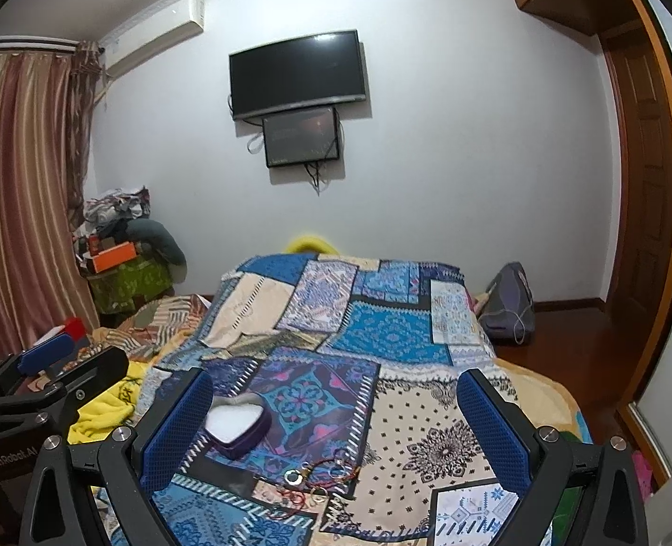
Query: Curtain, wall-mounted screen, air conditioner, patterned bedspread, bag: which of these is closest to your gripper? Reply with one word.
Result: Bedspread
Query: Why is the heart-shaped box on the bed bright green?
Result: It isn't green; it's dark purple with a white inside.
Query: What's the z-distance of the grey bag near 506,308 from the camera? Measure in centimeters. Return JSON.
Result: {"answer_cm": 134}
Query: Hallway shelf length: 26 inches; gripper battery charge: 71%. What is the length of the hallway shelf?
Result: The hallway shelf is 26 inches long.
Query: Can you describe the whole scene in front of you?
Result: I'm looking across a bed covered with a patchwork-patterned spread, with a heart-shaped box and some bangle-like loops lying on it. Behind it is a pale wall with a screen mounted high up and an air conditioner in the upper left corner. Striped curtains hang on the left, a brown door is on the right, and black gripper fingers with blue pads show at the bottom.
